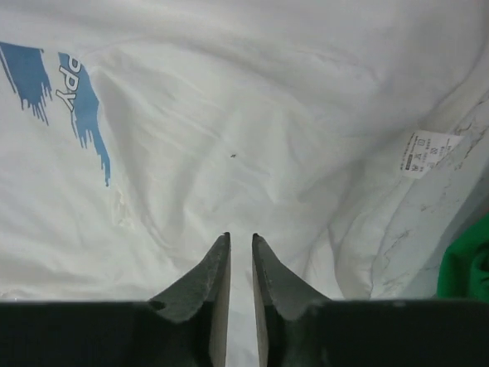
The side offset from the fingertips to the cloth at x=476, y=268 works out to 11.6 cm to the right.
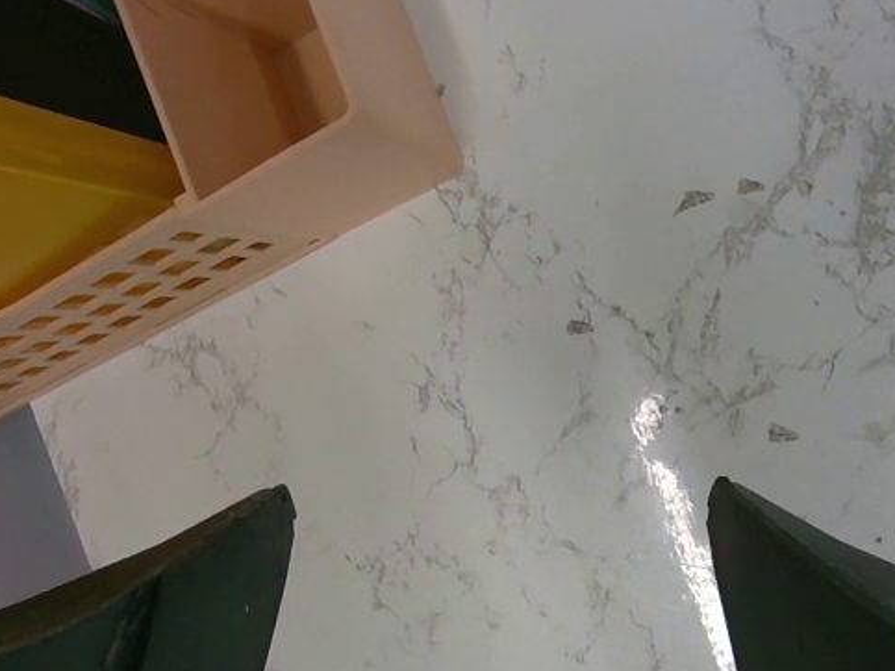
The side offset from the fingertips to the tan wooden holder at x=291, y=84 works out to 8.8 cm to the left.
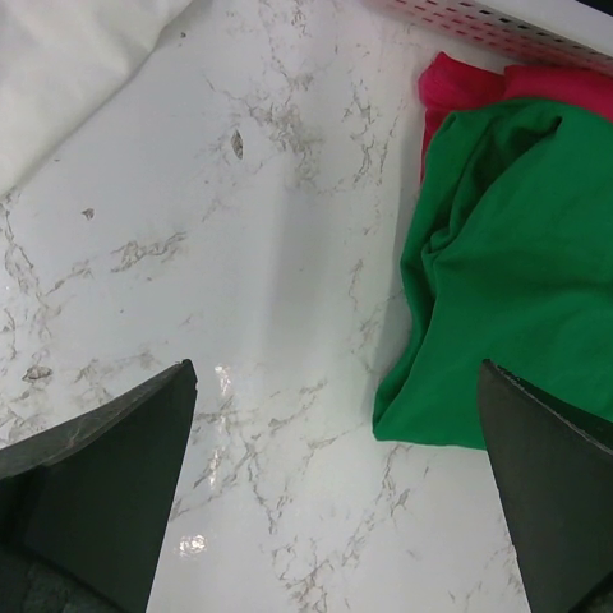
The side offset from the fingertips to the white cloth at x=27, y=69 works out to 14.0 cm to the left.
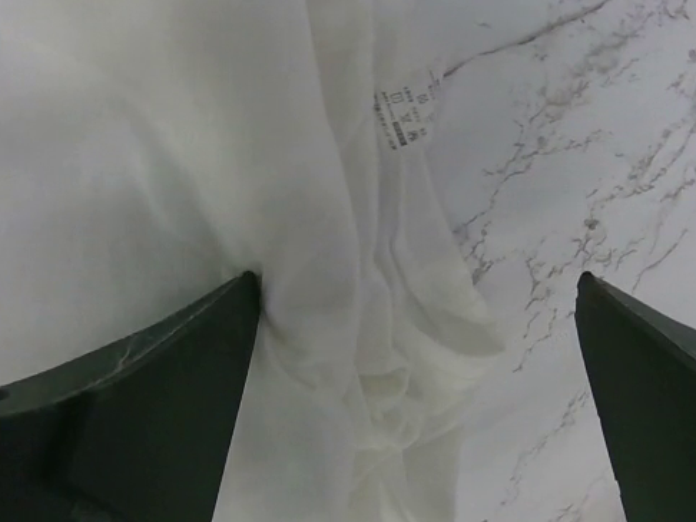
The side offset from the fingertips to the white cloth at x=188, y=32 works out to 5.5 cm to the left.
